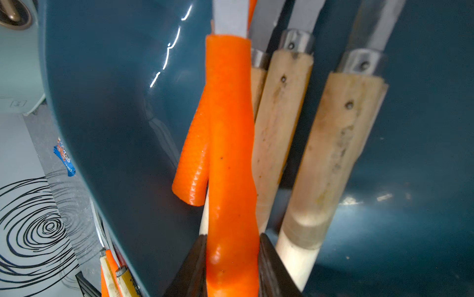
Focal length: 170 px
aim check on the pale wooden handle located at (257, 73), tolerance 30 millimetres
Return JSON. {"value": false}
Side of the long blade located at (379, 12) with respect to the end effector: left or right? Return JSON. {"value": "right"}
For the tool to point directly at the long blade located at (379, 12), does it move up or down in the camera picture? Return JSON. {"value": "up"}
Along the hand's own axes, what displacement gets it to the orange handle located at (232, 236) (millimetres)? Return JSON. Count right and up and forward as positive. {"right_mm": 0, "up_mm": 18, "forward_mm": -10}
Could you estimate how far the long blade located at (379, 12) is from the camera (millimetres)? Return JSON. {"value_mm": 62}
